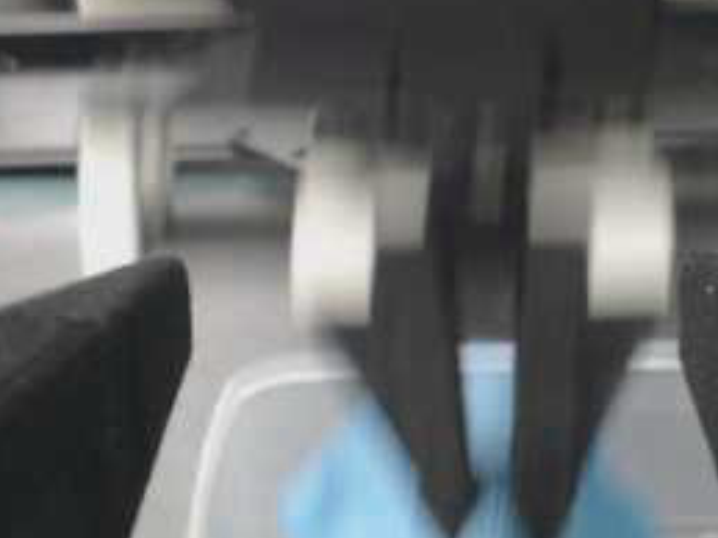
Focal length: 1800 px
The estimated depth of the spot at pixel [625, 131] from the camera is 304 mm.
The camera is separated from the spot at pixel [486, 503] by 295 mm.
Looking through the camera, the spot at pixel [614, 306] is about 295 mm away.
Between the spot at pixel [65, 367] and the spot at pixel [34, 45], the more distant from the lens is the spot at pixel [34, 45].
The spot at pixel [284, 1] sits 290 mm from the camera.
